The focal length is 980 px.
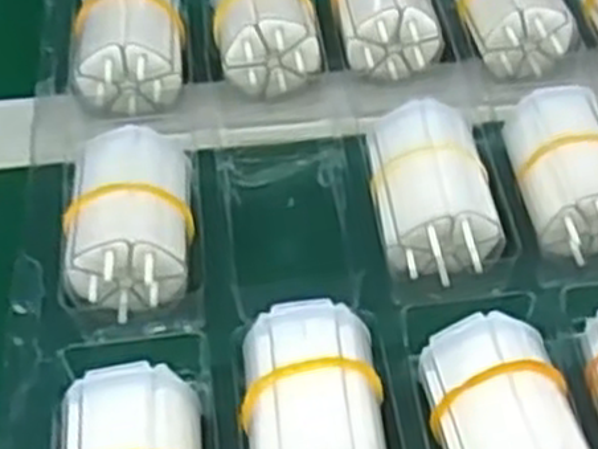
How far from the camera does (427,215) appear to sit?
0.326 m

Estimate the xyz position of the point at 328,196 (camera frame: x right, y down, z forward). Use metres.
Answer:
(0.011, -0.010, 0.369)

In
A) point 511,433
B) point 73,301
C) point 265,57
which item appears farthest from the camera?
point 265,57

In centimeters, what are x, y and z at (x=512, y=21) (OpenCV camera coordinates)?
(8.4, -8.0, 38.5)

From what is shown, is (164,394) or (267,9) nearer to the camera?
(164,394)

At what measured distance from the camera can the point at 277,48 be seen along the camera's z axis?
0.381 meters

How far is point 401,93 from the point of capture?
1.330ft

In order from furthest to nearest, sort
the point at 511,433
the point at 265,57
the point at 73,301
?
the point at 265,57, the point at 73,301, the point at 511,433

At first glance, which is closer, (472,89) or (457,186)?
(457,186)

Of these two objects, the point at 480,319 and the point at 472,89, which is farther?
the point at 472,89

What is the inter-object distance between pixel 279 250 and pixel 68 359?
8.7 centimetres

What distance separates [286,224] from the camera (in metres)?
0.363

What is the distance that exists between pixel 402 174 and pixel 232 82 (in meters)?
0.091

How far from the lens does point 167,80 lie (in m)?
0.386

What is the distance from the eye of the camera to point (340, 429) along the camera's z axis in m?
0.265

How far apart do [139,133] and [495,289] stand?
0.133 metres

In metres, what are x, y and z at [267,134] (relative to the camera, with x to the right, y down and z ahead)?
(-0.011, -0.034, 0.371)

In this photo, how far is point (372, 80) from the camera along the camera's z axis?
400 millimetres

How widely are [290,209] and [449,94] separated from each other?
0.295ft

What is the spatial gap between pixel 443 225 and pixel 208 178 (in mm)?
103

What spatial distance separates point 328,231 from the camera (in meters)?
0.358

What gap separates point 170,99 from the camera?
15.49 inches

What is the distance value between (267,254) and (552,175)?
104mm
